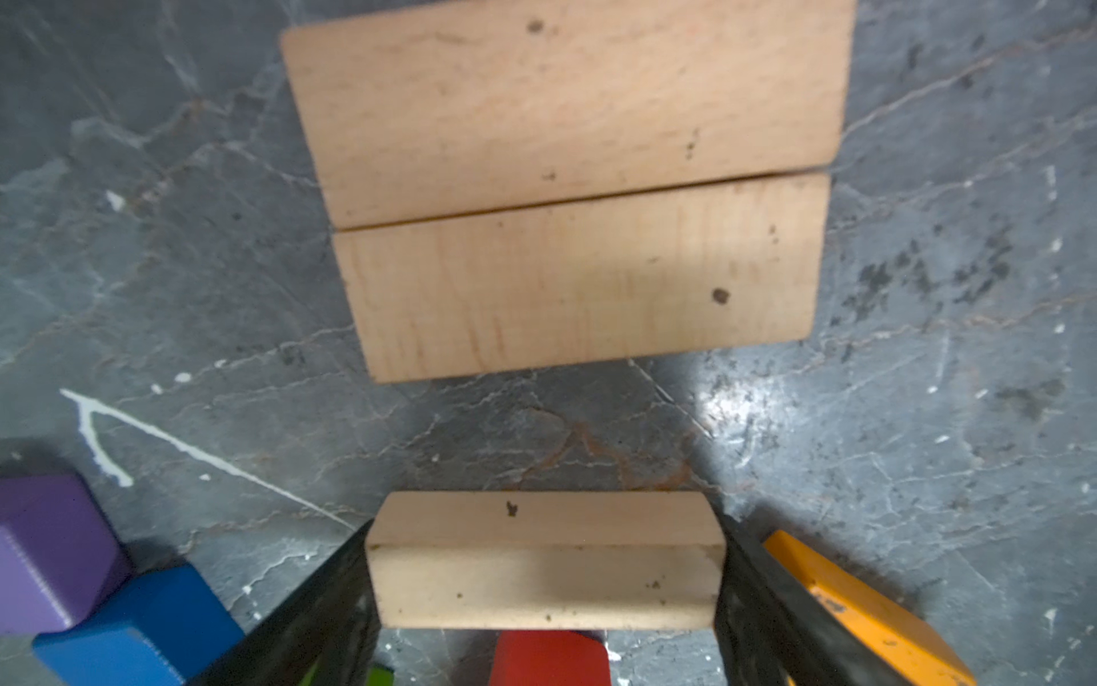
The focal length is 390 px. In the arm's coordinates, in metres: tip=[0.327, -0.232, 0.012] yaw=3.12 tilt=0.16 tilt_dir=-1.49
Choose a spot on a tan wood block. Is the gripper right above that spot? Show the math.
Tan wood block: at (547, 564)
Spot straight below the gripper: (544, 548)
Error right in the image: about 0.001 m
Error up in the image: about 0.008 m, ignoring height (the point only appears below the landing spot because of the viewpoint)
Image right, in the arm's axes = (cos(yaw), sin(yaw)) = (cos(3.12), sin(3.12)) = (-1.000, 0.022)
Image up, in the arm's axes = (-sin(yaw), cos(yaw)) = (-0.022, -1.000)
Move = error right * image right + error up * image up = 0.001 * (-1.000, 0.022) + 0.008 * (-0.022, -1.000) = (-0.001, -0.008) m
New position = tip + move = (0.327, -0.232) + (-0.001, -0.008) = (0.326, -0.240) m
Length of the move = sqrt((-0.001)^2 + (-0.008)^2) = 0.008 m
Lined up (within 0.02 m)? 0.008 < 0.02, so yes
